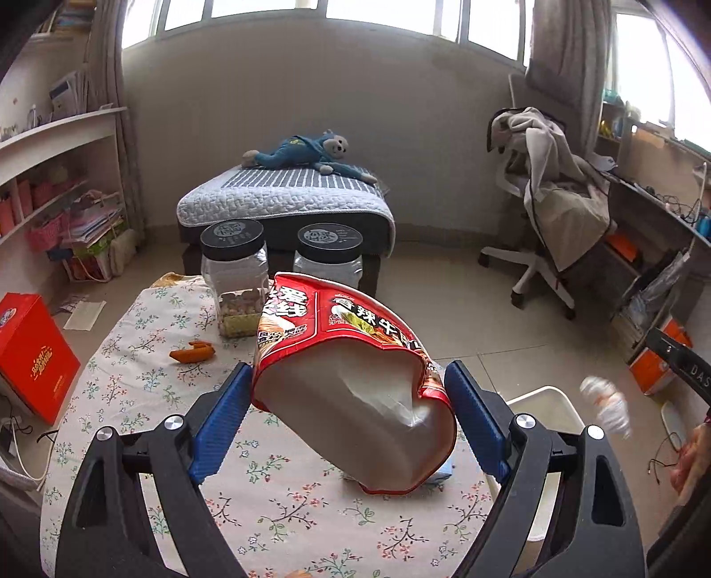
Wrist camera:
Query: Estimate the distance from the camera to the orange scrap located at (193,352).
[A] 709mm
[B] 84mm
[C] 348mm
[D] 171mm
Result: [C]
Query: Say which is nearer to the lens: the office chair located at (542,267) or the floral tablecloth located at (133,400).
[A] the office chair
[B] the floral tablecloth
Result: [B]
Query: dist the floral tablecloth located at (133,400) to the office chair located at (542,267)?
[A] 778mm
[B] 414mm
[C] 1460mm
Result: [C]
Query: closer one? the red instant-noodle bowl located at (356,414) / the quilted ottoman located at (285,200)
[A] the quilted ottoman
[B] the red instant-noodle bowl
Result: [B]
Query: How far back from the lens is the spot at pixel (205,406)?
[A] 41mm
[B] 80mm
Result: [B]
Query: Guess how far the spot at pixel (325,231) is from the lens.
[A] 550mm
[B] 383mm
Result: [B]
